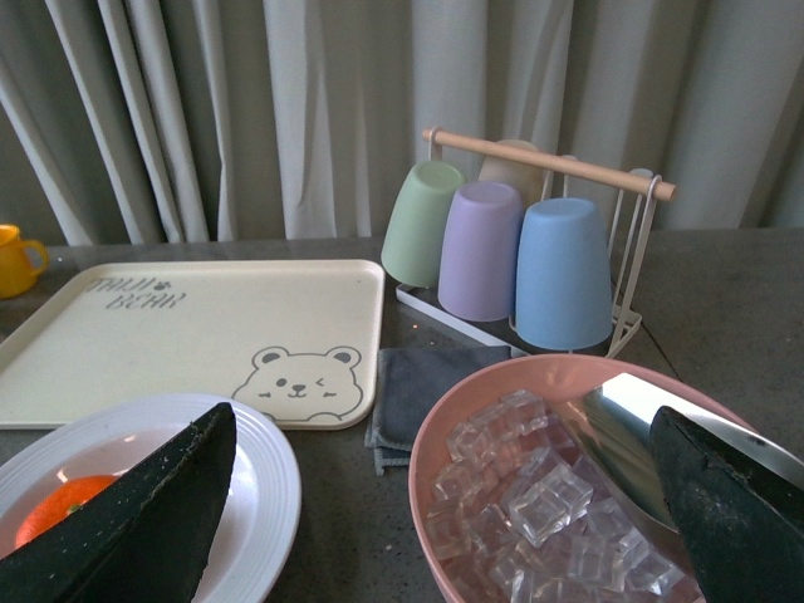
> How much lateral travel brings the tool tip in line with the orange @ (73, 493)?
Around 19.3 centimetres left.
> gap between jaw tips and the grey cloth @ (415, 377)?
approx 33.3 centimetres
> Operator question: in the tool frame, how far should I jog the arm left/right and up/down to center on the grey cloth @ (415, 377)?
Move 0.2 centimetres right and 19.9 centimetres down.
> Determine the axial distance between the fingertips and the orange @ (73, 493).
It's 11.2 centimetres.
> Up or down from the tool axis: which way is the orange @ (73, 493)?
Shift down.
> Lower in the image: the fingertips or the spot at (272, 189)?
In the image, the fingertips appear lower than the spot at (272, 189).
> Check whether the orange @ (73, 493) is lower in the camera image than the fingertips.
Yes.
